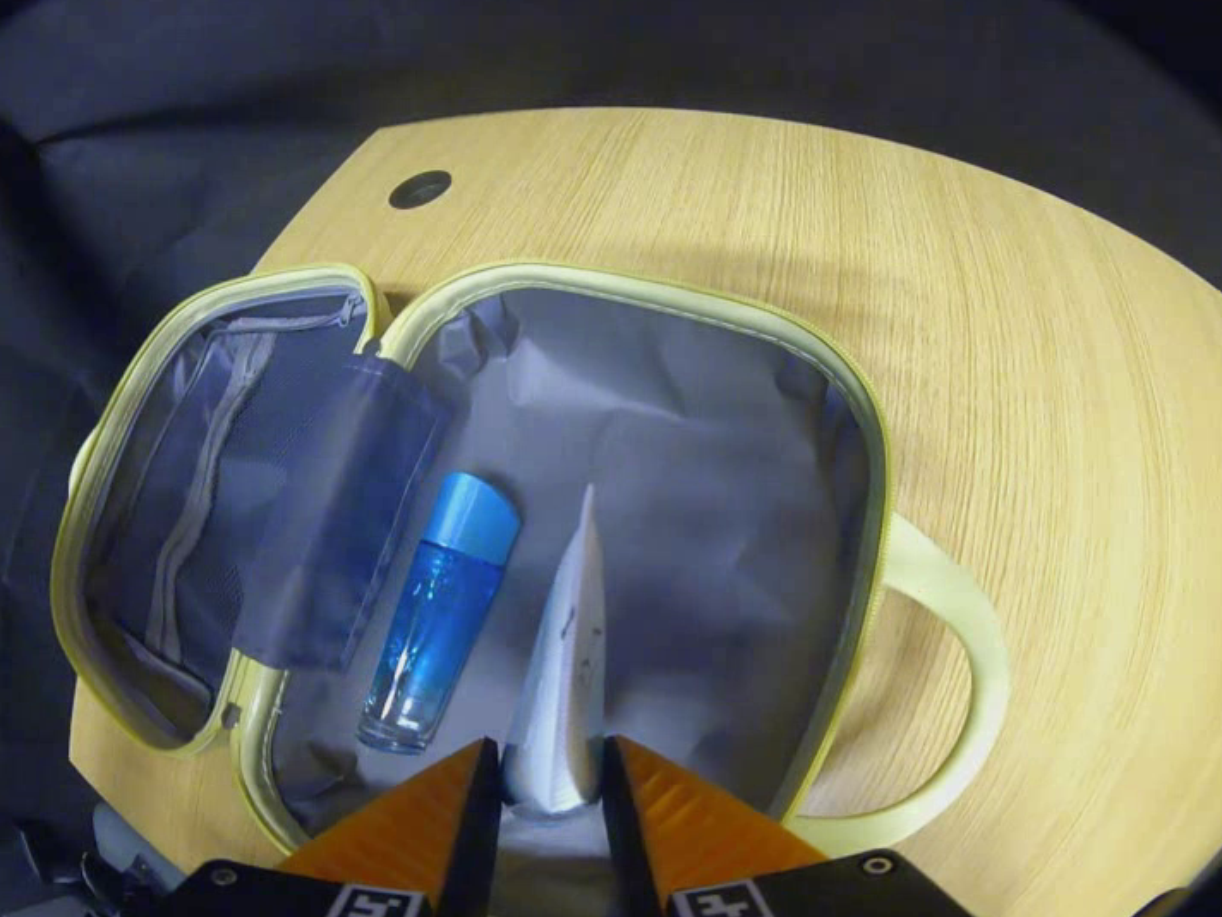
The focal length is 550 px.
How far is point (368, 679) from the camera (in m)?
0.226
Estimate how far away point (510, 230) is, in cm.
33.5
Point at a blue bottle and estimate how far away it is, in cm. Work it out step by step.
Position in the image: (441, 607)
Endpoints: (399, 601), (479, 632)
Size in pixels = √((479 - 399)² + (632 - 601)²) = 86 px
Actual size ≈ 3.7 cm
Distance from the camera = focal length · actual size / size in pixels = 550 · 3.7 / 86 = 23.7 cm
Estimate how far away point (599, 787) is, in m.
0.125
